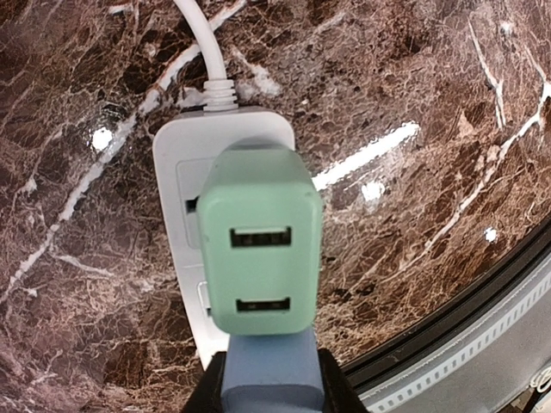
Sorting by position in the frame with the lowest in the image listed first, which of the green plug or the white power strip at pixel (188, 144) comes first?

the green plug

Towing the white power strip and the green plug away from the lens together, is the white power strip the trailing one?

no

In a Cartesian frame with y pointing up over the image, would subtracting the y of the white power strip from the y of the green plug give a negative or positive number?

negative

Compared with the left side of the image, does the right side show more or less of the white power strip?

less

